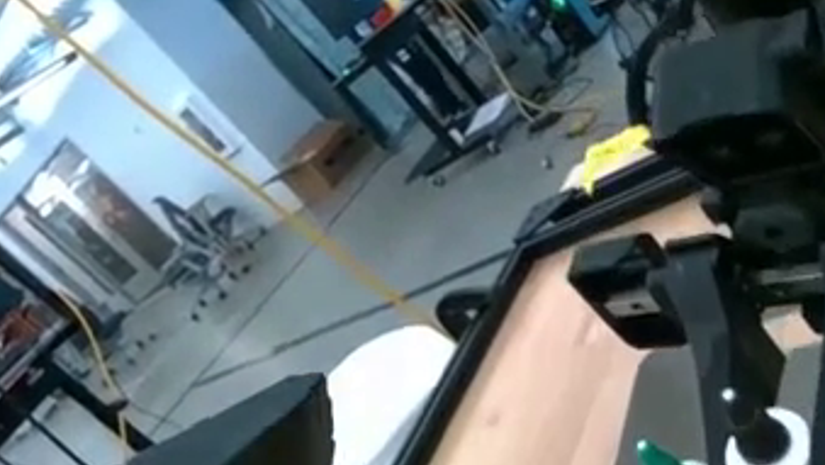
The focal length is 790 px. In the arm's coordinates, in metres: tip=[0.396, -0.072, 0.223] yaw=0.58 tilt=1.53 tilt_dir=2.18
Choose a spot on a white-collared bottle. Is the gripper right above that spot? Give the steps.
White-collared bottle: pixel (772, 461)
Where the gripper would land: below the picture
Offset right in the picture ≈ 0.002 m
Offset up in the picture ≈ 0.094 m
Picture right, in the arm's axes = (cos(yaw), sin(yaw)) = (cos(0.58), sin(0.58)) = (0.836, 0.548)
Picture up, in the arm's axes = (-sin(yaw), cos(yaw)) = (-0.548, 0.836)
Move = offset right · picture right + offset up · picture up = 0.002 · (0.836, 0.548) + 0.094 · (-0.548, 0.836) = (-0.050, 0.080) m
New position = tip + move = (0.396, -0.072) + (-0.050, 0.080) = (0.346, 0.008) m
Length of the move = √((-0.050)² + 0.080²) = 0.094 m
Lined up (within 0.02 m)? 0.094 ≥ 0.02, so no
